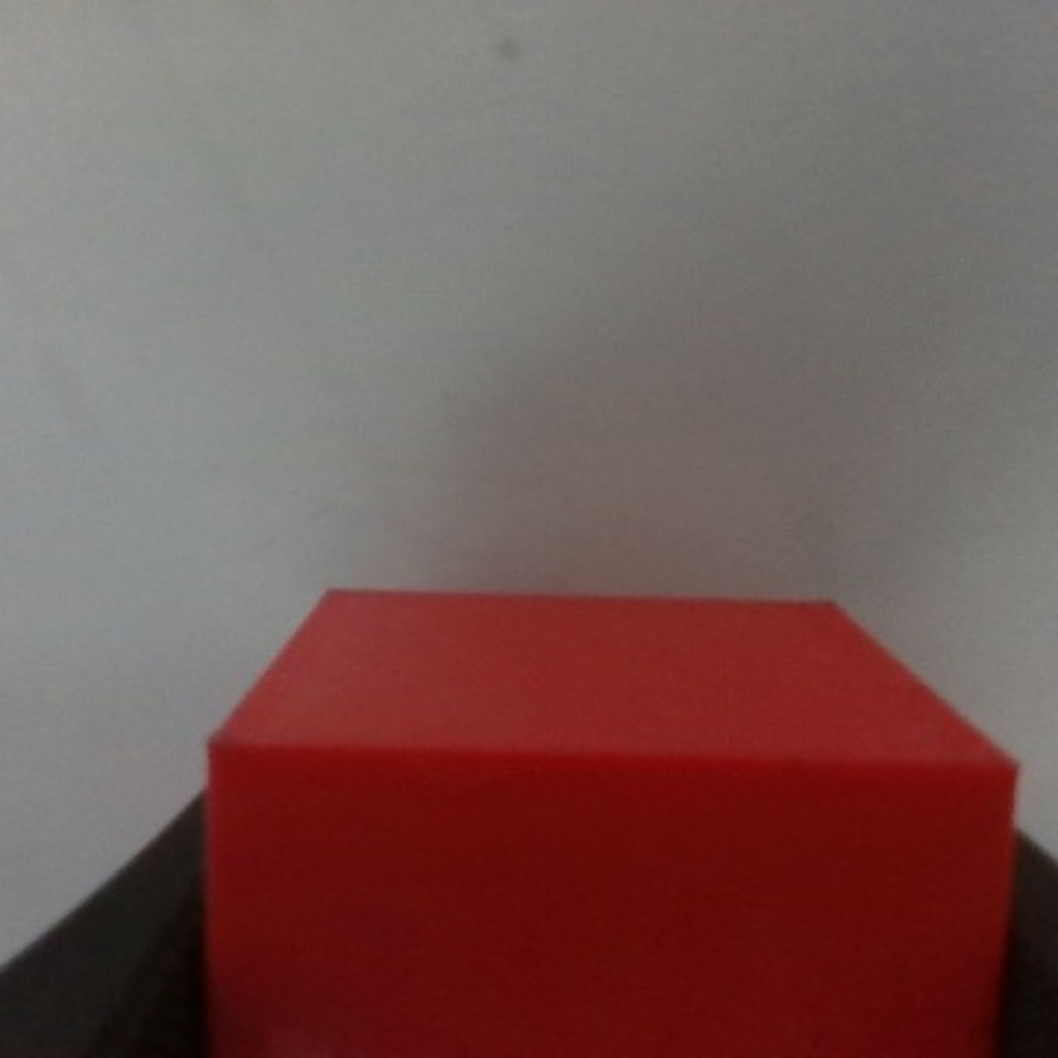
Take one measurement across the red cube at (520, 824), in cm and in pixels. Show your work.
True span ≈ 5.5 cm
Edge pixels: (207, 824), (1012, 824)
Apparent span = 1012 - 207 = 805 px
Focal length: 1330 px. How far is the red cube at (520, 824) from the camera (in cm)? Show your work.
Depth = focal length × true span / apparent span = 1330 × 5.5 / 805 = 9.1 cm
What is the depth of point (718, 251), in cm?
14.3
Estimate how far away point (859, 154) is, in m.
0.141
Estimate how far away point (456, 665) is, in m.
0.117
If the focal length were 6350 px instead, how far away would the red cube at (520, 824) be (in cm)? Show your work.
Depth = focal length × true span / apparent span = 6350 × 5.5 / 805 = 43.4 cm
